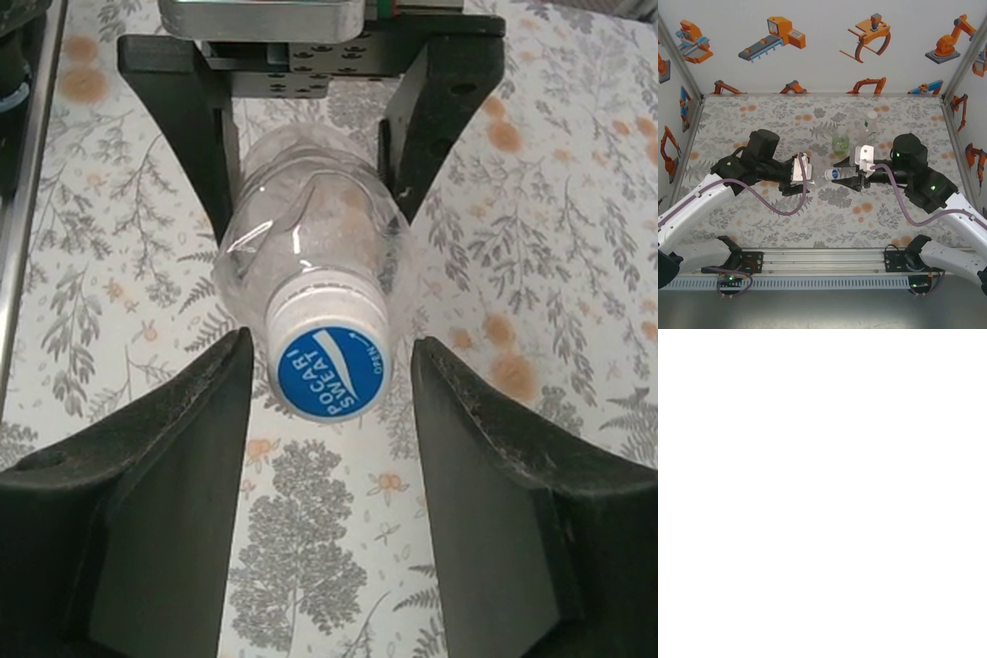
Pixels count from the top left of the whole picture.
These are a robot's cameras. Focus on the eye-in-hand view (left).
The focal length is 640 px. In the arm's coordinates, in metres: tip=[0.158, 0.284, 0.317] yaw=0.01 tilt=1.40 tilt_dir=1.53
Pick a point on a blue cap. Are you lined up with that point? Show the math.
Blue cap: pixel (332, 373)
Spot straight below the gripper: (330, 349)
Gap right in the picture ≈ 0.000 m
Gap up in the picture ≈ -0.006 m
Picture right, in the arm's axes = (cos(yaw), sin(yaw)) = (cos(0.01), sin(0.01)) = (1.000, 0.010)
Picture up, in the arm's axes = (-sin(yaw), cos(yaw)) = (-0.010, 1.000)
Move = gap right · picture right + gap up · picture up = 0.000 · (1.000, 0.010) + (-0.006) · (-0.010, 1.000) = (0.000, -0.006) m
Goal = tip + move = (0.158, 0.284) + (0.000, -0.006) = (0.158, 0.278) m
Length of the move = √(0.000² + (-0.006)²) = 0.006 m
Lined up (within 0.02 m)? 0.006 < 0.02, so yes
